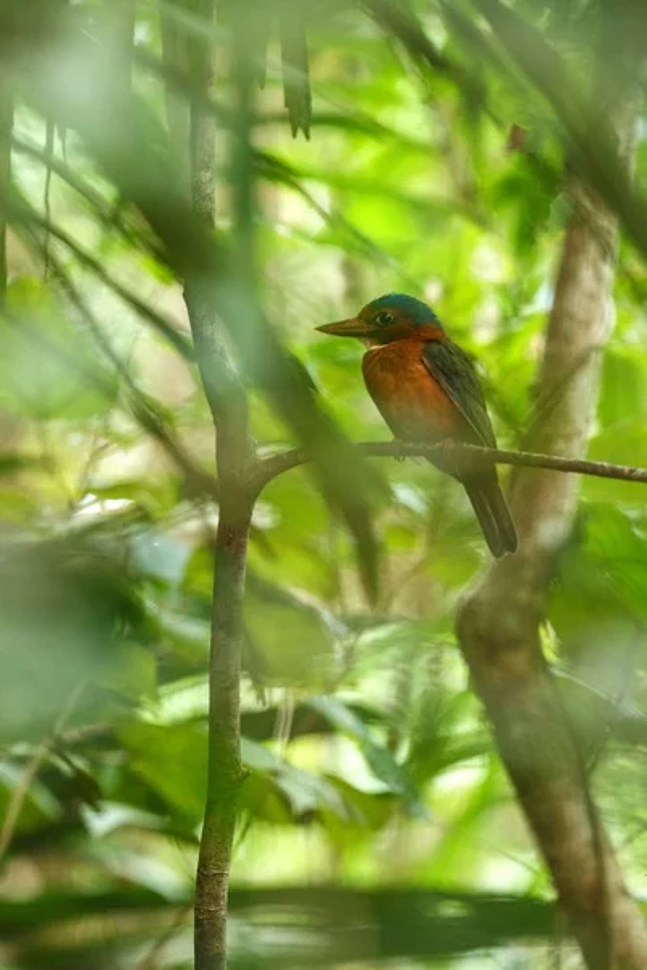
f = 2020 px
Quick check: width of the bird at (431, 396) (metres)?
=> around 0.08 m
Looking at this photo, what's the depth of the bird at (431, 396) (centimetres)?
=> around 168 cm
